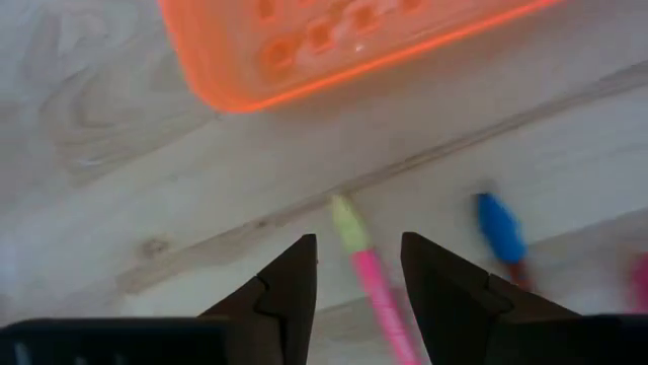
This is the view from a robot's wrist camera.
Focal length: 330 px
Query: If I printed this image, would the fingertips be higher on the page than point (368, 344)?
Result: Yes.
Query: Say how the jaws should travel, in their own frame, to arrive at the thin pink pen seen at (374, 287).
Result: Right 1.0 centimetres; down 3.4 centimetres; forward 2.1 centimetres.
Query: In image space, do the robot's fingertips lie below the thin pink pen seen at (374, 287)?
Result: No.
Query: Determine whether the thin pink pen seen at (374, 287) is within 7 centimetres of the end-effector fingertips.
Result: Yes.
